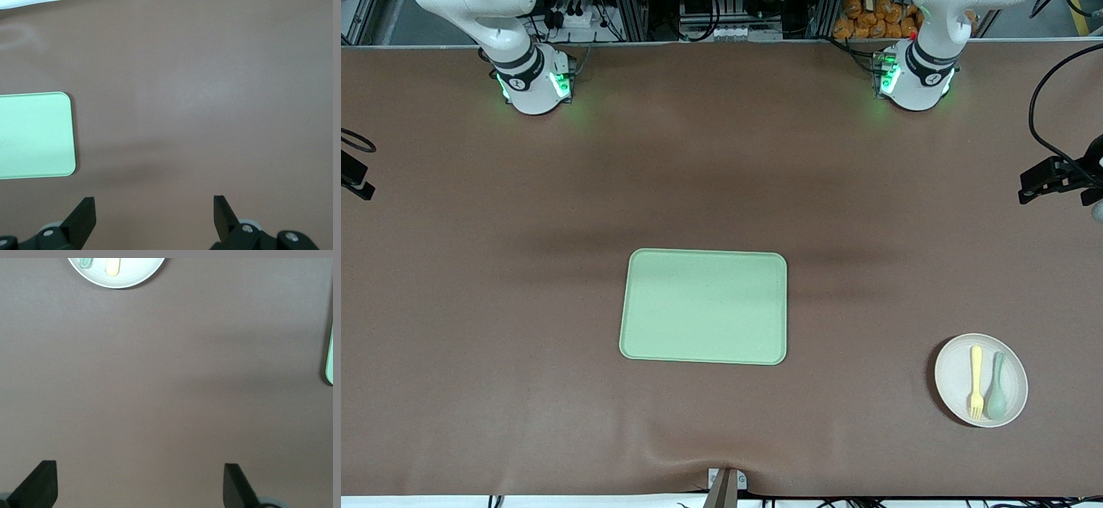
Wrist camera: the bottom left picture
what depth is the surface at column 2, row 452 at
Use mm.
About 606 mm.

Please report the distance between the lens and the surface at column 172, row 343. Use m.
About 0.560 m.

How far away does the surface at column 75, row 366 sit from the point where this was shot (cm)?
About 56.5 cm.

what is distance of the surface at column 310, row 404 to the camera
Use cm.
About 59.9 cm.

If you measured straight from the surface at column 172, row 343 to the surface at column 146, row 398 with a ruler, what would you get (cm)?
About 12.6 cm.

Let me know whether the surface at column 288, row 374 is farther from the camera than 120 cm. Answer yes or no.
No.

